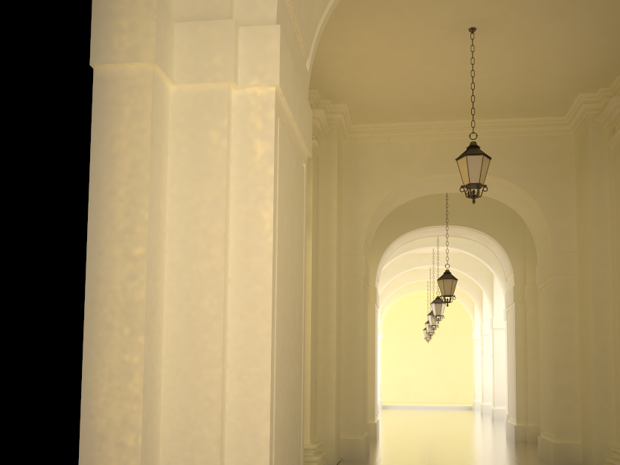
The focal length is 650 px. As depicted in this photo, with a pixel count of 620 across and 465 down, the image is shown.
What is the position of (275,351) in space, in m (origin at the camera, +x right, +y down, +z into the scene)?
(-0.24, 0.80, 4.37)

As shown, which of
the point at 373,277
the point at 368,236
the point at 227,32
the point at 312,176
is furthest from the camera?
the point at 373,277

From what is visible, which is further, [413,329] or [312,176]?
[413,329]

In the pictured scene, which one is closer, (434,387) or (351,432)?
(351,432)

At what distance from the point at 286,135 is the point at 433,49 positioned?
6094 millimetres

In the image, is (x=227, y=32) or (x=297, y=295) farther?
(x=297, y=295)

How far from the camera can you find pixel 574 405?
11.7 metres

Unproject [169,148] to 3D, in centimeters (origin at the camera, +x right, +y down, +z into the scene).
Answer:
(-94, -55, 453)

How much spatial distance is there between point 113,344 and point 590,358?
9488 millimetres

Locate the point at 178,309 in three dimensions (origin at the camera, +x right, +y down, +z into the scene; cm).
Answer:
(-87, 51, 428)

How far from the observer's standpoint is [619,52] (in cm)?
1031

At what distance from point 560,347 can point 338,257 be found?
4.51m

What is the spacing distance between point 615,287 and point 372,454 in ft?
19.1

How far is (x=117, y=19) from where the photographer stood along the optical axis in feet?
14.4

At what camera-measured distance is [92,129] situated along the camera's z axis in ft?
14.1

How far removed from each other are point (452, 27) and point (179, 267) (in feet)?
22.5

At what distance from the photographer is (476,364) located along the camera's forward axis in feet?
106

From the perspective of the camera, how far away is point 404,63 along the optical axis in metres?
10.8

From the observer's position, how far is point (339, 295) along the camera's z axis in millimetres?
12297

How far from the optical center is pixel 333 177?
1230 centimetres

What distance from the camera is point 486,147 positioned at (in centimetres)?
1301

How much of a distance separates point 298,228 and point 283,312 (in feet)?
3.04

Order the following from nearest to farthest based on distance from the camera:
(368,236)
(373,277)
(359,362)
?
(359,362) < (368,236) < (373,277)
